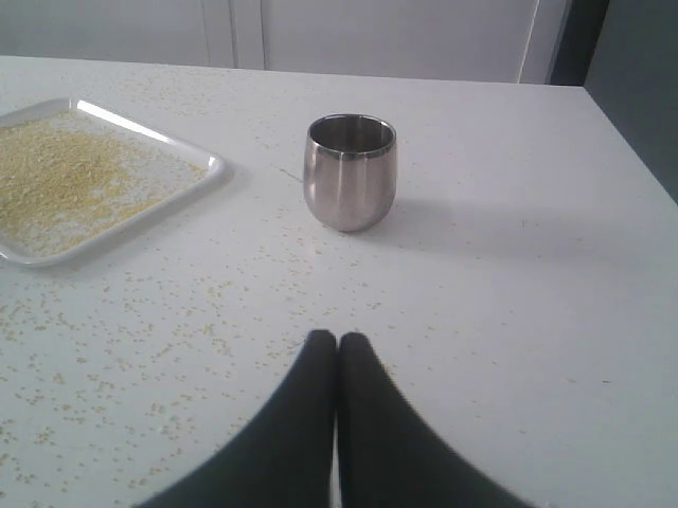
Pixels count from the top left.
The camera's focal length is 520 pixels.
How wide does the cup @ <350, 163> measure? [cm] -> The cup @ <350, 163>: about 7.6 cm.
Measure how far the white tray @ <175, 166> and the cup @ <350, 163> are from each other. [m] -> About 0.220 m.
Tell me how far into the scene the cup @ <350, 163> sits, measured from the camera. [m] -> Maybe 0.399 m.
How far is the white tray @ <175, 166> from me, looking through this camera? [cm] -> I'd estimate 53.2 cm.
